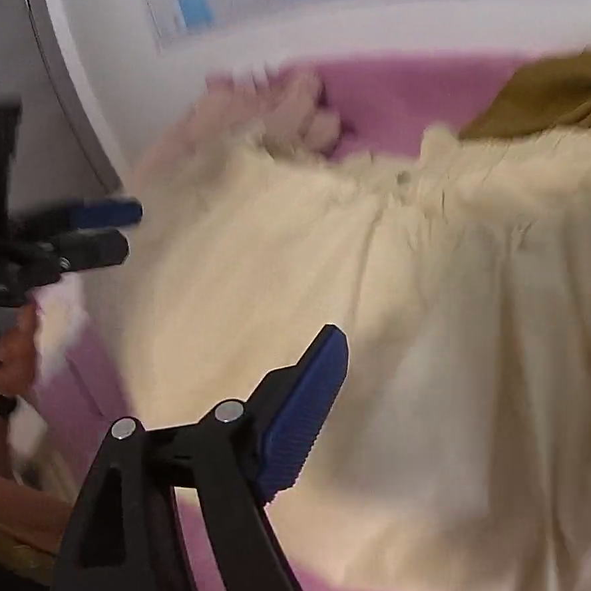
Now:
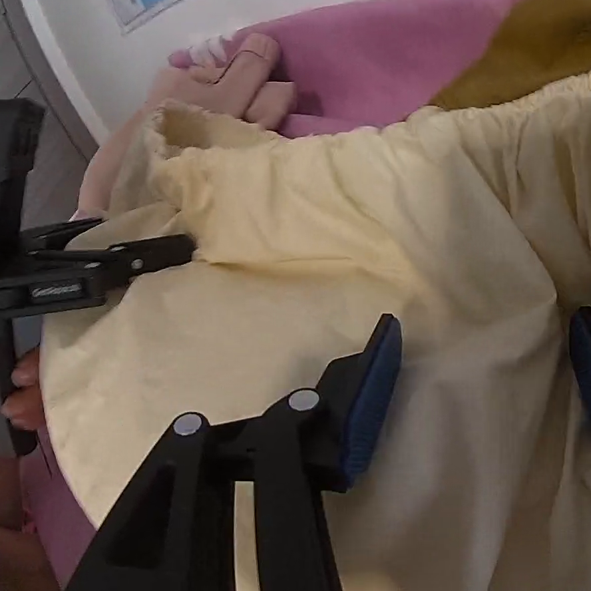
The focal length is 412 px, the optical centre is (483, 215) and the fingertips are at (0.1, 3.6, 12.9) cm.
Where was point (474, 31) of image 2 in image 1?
[486, 86]
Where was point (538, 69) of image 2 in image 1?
[530, 117]
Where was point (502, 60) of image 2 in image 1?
[505, 109]
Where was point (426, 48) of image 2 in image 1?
[448, 96]
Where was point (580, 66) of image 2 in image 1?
[558, 117]
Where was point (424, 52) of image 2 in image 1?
[446, 98]
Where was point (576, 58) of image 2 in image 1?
[556, 110]
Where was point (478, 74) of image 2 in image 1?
[489, 119]
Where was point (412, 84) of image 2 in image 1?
[435, 122]
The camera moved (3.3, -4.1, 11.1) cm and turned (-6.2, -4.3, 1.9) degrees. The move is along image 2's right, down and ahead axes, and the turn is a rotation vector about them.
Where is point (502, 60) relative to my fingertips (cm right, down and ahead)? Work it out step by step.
Same point in image 1: (505, 109)
Lens distortion: small
Corrected for the turn = (505, 109) rotated by (6.2, 4.3, -1.9) degrees = (533, 58)
Parallax in x = 533 - 502 = 31 px
Pixels from centre = 533 - 483 = 50 px
Depth = (focal length × move right - pixels from centre × move ahead) / parallax = (412 × 3.3 - 50 × 11.1) / 31 = (1359.6 - 555) / 31 = 804.6 / 31 = 26.0 cm
Right of the camera ≈ 1.3 cm
Down from the camera ≈ -10.3 cm
From the fingertips = (right, down, depth) - fingertips = (1.3, -10.3, 26.0) - (0.1, 3.6, 12.9) = (1.2, -13.9, 13.1) cm
If I closed now, would that point be between the fingertips? no
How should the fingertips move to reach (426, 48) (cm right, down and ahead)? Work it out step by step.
Same point in image 1: (448, 96)
Lens distortion: small
Corrected for the turn = (448, 96) rotated by (6.2, 4.3, -1.9) degrees = (473, 47)
Parallax in x = 473 - 426 = 47 px
Pixels from centre = 473 - 483 = -10 px
Depth = (focal length × move right - pixels from centre × move ahead) / parallax = (412 × 3.3 - (-10) × 11.1) / 47 = (1359.6 - (-111)) / 47 = 1470.6 / 47 = 31.3 cm
Right of the camera ≈ -4.6 cm
Down from the camera ≈ -13.5 cm
From the fingertips = (right, down, depth) - fingertips = (-4.6, -13.5, 31.3) - (0.1, 3.6, 12.9) = (-4.7, -17.1, 18.4) cm
If I closed now, would that point be between the fingertips? no
